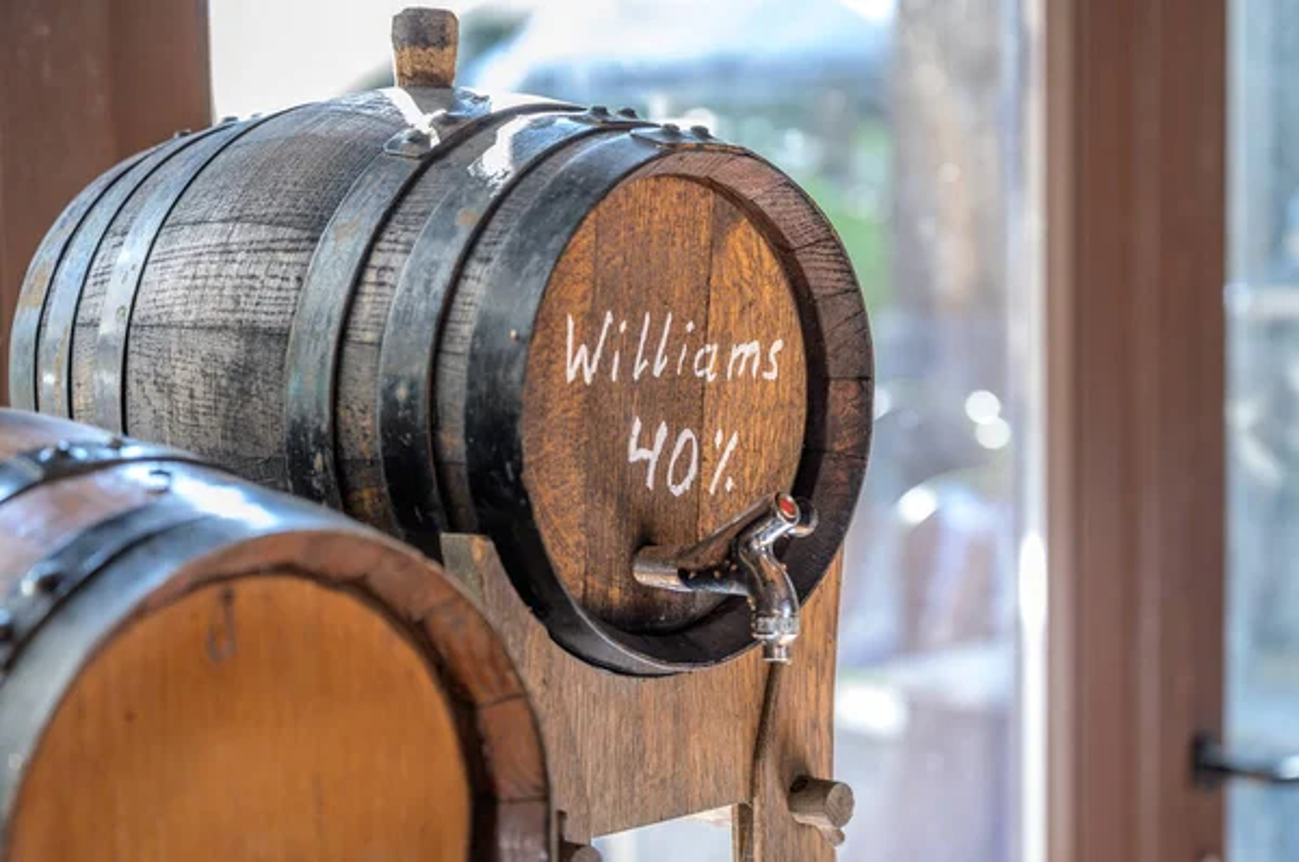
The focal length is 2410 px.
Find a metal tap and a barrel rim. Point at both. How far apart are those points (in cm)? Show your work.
Metal tap: at (741, 568), depth ~ 111.9 cm
Barrel rim: at (509, 386), depth ~ 103.5 cm
Gap in the image plane ~ 13.2 cm
Depth gap = 111.9 - 103.5 = 8.4 cm
Total distance = sqrt(gap in the image plane**2 + depth gap**2) = sqrt(13.2**2 + 8.4**2) = 15.6 cm
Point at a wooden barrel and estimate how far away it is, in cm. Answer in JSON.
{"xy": [479, 336], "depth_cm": 104.8}
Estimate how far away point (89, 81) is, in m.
1.440
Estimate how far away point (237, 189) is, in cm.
115.8
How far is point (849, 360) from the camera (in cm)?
120.7
